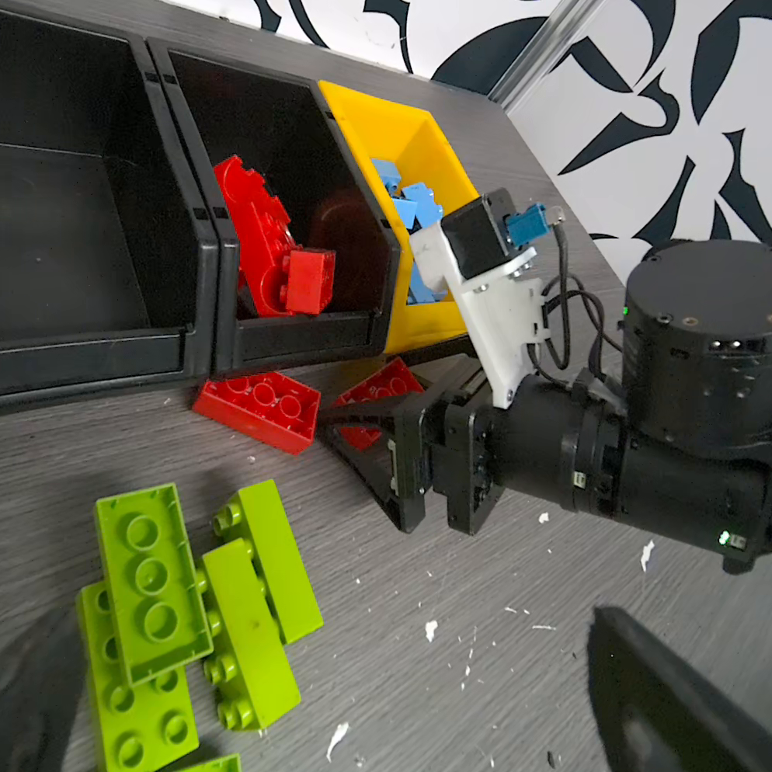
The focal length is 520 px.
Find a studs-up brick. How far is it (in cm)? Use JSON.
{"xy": [141, 716], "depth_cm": 18.8}
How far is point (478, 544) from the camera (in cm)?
33.4
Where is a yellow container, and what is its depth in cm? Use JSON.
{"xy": [395, 133], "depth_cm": 43.8}
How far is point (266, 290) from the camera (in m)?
0.300
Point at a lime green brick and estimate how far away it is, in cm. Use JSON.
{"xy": [255, 522], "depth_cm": 23.4}
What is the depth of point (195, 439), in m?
0.275
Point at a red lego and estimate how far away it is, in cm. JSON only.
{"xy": [266, 405], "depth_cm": 28.1}
